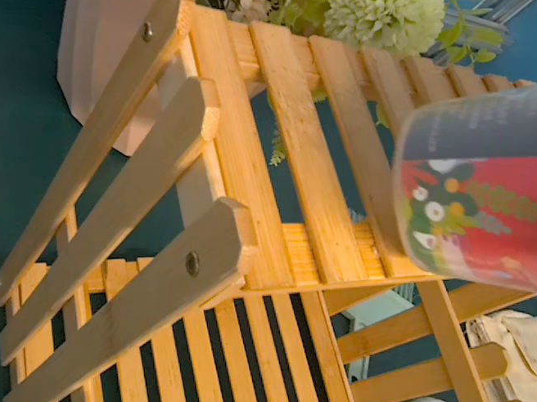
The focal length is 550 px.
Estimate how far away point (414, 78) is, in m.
0.216
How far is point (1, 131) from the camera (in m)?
0.433
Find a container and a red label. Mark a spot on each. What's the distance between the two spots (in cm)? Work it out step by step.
Container: at (525, 167), depth ≈ 15.1 cm
Red label: at (503, 224), depth ≈ 15.6 cm
Offset across the image ≈ 1.6 cm
Depth offset = 15.6 − 15.1 = 0.5 cm
Straight-line distance = √(offset across the image² + depth offset²) = √(1.6² + 0.5²) = 1.7 cm
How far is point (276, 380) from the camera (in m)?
0.441
